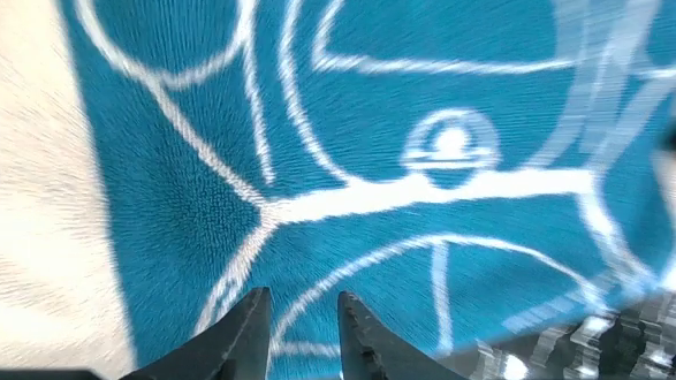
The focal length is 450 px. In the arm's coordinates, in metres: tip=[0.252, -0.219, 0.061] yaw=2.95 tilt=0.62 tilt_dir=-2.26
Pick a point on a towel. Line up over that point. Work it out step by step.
Towel: pixel (426, 141)
Spot straight below the gripper: (278, 267)
Error right in the image ≈ 0.061 m
Error up in the image ≈ 0.048 m
Image right, in the arm's axes = (cos(yaw), sin(yaw)) = (cos(2.95), sin(2.95)) = (-0.982, 0.190)
Image up, in the arm's axes = (-sin(yaw), cos(yaw)) = (-0.190, -0.982)
Move = error right * image right + error up * image up = 0.061 * (-0.982, 0.190) + 0.048 * (-0.190, -0.982) = (-0.069, -0.036) m
Target = tip + move = (0.252, -0.219) + (-0.069, -0.036) = (0.183, -0.255) m
Length of the move = sqrt((-0.069)^2 + (-0.036)^2) = 0.078 m
Lined up already (within 0.02 m)? 0.078 >= 0.02, so no
